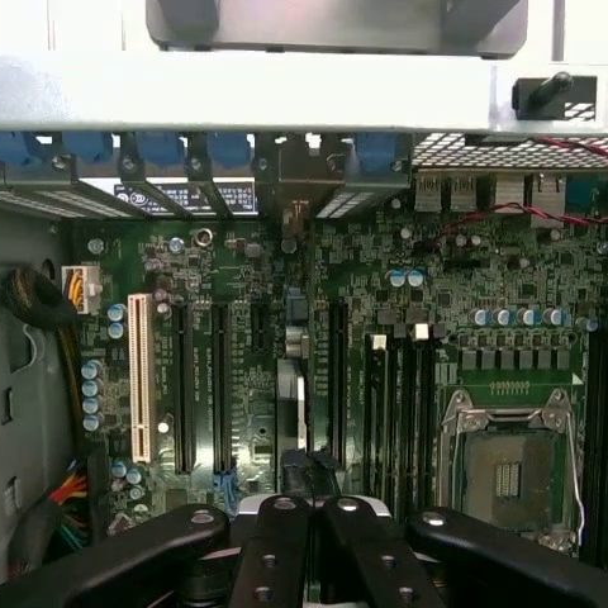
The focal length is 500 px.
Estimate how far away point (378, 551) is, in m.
0.09
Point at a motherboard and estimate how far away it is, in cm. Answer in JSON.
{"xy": [390, 341], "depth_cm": 25.4}
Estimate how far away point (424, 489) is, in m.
0.27
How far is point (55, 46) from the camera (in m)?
0.27
